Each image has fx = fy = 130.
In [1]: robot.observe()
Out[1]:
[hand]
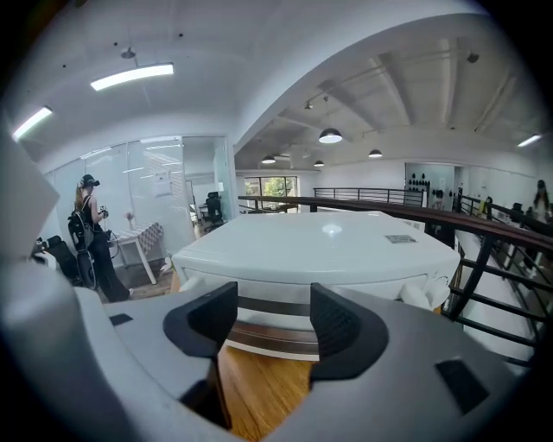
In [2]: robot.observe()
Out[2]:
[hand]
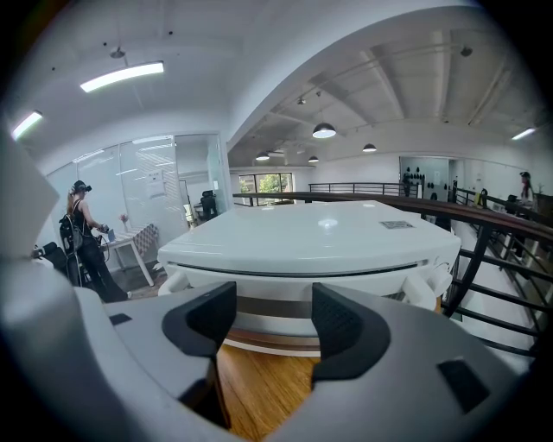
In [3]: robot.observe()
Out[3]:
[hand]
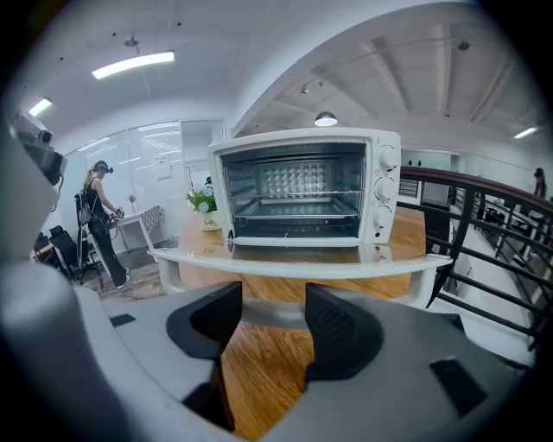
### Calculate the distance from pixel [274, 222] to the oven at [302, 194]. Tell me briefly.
From pixel [274, 222] to the oven at [302, 194] it is 0.20 m.

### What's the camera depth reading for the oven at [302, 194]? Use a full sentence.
Seen from the camera, the oven at [302, 194] lies at a depth of 0.49 m.

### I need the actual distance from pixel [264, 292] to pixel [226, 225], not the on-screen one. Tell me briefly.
Pixel [264, 292] and pixel [226, 225] are 0.20 m apart.

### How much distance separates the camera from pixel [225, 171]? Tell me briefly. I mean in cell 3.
Along the camera's viewing axis, pixel [225, 171] is 0.29 m out.

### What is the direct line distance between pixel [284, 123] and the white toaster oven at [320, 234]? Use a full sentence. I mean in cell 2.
distance from pixel [284, 123] to the white toaster oven at [320, 234] is roughly 4.95 m

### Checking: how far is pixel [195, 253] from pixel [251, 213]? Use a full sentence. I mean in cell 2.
In the real scene, pixel [195, 253] and pixel [251, 213] are separated by 0.12 m, point to point.

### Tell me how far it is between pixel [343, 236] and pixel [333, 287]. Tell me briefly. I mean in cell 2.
The distance separating pixel [343, 236] and pixel [333, 287] is roughly 0.09 m.

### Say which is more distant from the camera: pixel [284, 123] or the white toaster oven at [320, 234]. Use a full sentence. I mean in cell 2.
Of the two, pixel [284, 123] and the white toaster oven at [320, 234], the farther is pixel [284, 123].

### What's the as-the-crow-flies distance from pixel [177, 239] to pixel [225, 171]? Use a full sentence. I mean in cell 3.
The actual distance between pixel [177, 239] and pixel [225, 171] is close to 2.94 m.

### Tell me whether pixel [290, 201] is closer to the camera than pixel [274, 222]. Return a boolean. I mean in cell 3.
false

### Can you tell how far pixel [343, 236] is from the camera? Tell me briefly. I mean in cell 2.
The distance from the camera to pixel [343, 236] is 0.15 m.

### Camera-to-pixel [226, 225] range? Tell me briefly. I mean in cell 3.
The depth of pixel [226, 225] is 0.33 m.

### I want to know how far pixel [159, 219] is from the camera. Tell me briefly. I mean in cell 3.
In camera coordinates, pixel [159, 219] has a depth of 2.04 m.

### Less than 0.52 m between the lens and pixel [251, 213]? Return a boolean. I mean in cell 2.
true

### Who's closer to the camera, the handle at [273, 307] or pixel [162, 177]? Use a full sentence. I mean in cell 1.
From the camera's viewpoint, the closer of the handle at [273, 307] and pixel [162, 177] is the handle at [273, 307].

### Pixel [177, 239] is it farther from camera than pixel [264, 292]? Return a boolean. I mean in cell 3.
true

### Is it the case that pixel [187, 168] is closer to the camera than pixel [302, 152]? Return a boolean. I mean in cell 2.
true

